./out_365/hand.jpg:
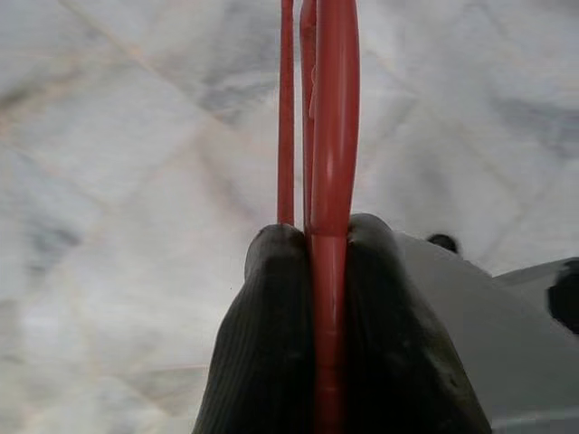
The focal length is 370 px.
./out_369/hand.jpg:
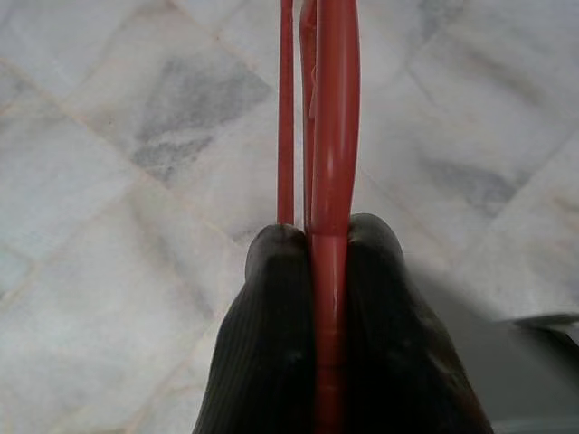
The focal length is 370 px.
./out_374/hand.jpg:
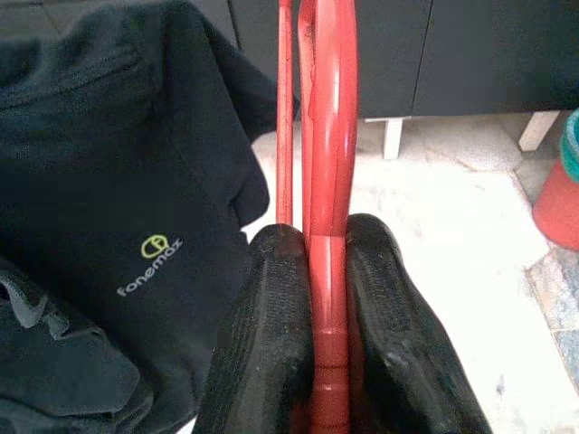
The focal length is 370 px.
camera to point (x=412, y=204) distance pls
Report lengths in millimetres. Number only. 983
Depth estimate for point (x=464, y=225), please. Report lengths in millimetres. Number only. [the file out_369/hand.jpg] 660
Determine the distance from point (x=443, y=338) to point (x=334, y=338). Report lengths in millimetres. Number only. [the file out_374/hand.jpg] 20
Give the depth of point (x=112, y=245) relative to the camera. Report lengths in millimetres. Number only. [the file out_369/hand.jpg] 601
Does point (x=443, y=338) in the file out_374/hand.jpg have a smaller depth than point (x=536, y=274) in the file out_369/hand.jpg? Yes
